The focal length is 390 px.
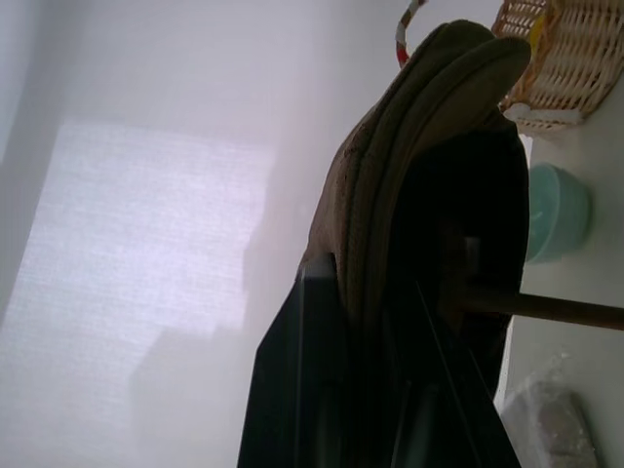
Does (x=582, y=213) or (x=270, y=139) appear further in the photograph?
(x=270, y=139)

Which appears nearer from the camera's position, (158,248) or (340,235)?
(340,235)

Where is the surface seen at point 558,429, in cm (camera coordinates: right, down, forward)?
(26.0, 20.4, 40.0)

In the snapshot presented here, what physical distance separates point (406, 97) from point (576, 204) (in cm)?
46.4

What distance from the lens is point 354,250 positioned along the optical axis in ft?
0.233

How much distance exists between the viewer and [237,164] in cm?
71.5

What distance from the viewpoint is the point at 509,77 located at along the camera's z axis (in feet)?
0.327

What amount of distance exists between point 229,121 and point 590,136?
56.8 cm

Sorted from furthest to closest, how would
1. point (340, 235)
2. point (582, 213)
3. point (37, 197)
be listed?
point (37, 197) > point (582, 213) > point (340, 235)

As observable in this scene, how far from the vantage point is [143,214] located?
709 mm

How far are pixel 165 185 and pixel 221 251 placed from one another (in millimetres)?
160

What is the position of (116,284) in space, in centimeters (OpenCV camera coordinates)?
(-36.4, 8.8, 71.2)

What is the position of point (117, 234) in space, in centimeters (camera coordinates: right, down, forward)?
(-36.0, -0.5, 70.8)

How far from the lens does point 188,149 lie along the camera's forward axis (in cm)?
71.5

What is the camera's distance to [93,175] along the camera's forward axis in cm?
70.9

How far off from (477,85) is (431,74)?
0.016m

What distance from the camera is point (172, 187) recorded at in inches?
27.88

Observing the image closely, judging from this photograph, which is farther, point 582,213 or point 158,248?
point 158,248

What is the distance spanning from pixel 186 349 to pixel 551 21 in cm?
73.7

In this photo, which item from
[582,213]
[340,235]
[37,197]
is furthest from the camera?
[37,197]

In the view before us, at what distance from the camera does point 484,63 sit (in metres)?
0.085

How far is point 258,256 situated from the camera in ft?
2.345

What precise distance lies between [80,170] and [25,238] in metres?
0.163
